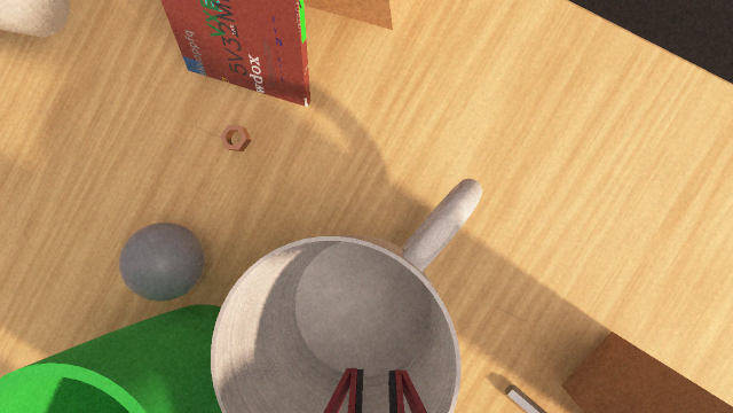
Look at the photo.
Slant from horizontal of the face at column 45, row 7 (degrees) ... 78
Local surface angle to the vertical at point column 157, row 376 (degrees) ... 0
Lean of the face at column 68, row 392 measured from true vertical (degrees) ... 1
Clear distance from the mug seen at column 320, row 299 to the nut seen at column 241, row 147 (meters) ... 0.068
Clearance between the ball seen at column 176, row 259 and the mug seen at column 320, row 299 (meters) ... 0.044
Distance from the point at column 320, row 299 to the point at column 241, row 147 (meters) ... 0.092
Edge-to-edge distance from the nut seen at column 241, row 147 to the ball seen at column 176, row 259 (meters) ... 0.046
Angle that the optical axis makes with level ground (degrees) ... 83
